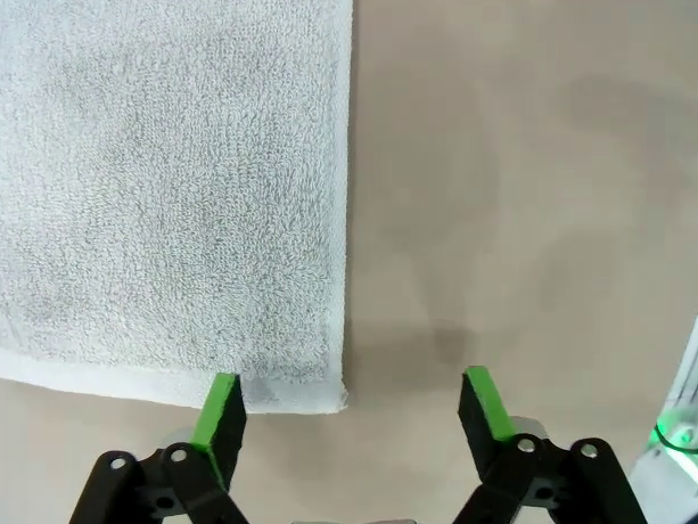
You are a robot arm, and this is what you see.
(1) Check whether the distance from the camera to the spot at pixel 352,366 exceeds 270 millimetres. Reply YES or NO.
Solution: NO
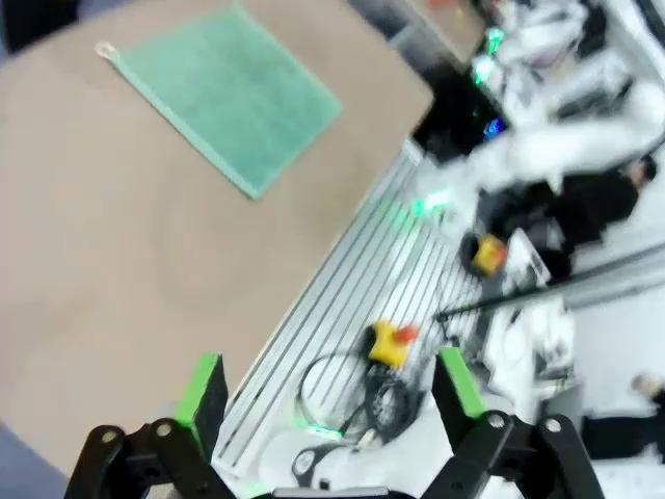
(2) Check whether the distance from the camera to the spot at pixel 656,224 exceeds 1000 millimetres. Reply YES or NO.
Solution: YES
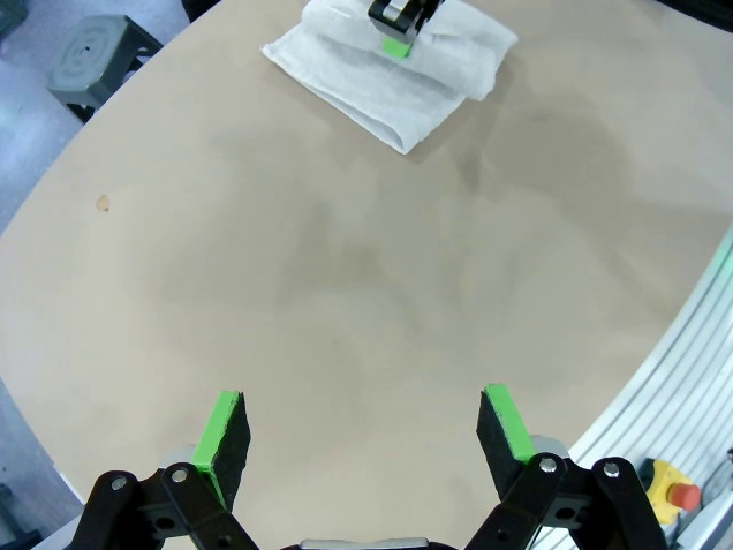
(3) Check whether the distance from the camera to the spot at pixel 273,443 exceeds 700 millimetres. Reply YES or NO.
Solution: NO
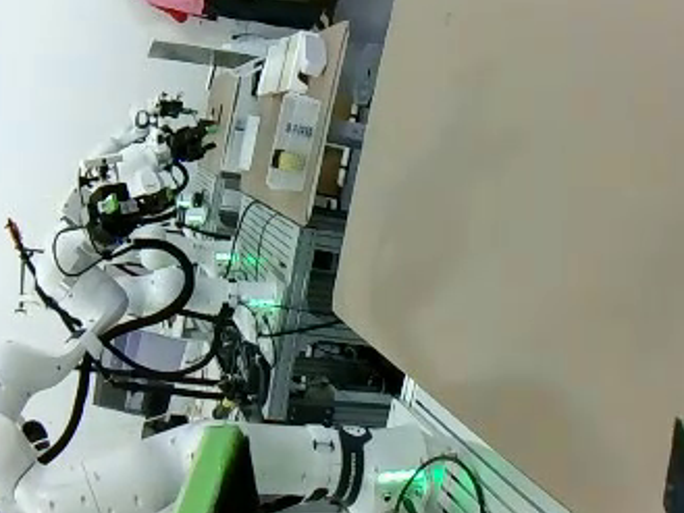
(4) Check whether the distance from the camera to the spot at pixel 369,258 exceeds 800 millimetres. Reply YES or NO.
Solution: YES
